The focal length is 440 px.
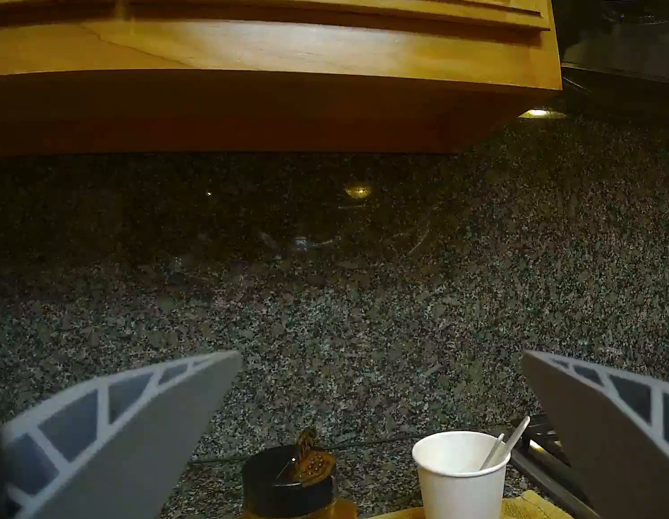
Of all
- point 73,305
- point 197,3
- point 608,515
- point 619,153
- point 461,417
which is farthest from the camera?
point 619,153

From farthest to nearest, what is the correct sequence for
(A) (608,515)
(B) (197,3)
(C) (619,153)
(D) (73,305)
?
(C) (619,153), (D) (73,305), (B) (197,3), (A) (608,515)

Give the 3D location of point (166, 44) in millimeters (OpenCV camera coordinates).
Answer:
(-149, -186, 365)

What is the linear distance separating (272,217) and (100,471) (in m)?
0.593

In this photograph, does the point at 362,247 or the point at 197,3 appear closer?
the point at 197,3

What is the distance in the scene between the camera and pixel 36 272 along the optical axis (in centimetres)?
60.5

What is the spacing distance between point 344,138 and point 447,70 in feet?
0.718

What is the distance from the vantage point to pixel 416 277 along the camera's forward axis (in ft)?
2.242

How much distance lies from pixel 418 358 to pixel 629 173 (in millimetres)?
541

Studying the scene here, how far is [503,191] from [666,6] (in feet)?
1.268

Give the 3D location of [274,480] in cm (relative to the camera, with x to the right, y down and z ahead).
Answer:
(-3.4, 12.3, 23.8)

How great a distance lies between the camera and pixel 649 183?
75.4 cm

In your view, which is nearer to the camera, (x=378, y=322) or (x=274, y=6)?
(x=274, y=6)

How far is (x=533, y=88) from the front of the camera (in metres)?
0.417

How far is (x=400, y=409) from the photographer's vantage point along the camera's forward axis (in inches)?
26.65

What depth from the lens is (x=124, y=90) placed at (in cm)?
40.4

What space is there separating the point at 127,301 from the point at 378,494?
428 millimetres

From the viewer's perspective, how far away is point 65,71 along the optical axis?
0.354m

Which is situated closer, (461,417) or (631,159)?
(461,417)

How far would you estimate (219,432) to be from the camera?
0.639m

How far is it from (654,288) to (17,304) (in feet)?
3.561

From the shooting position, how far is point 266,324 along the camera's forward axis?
2.132 ft

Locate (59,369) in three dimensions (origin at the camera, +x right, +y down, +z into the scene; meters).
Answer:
(-0.395, 0.158, 0.608)
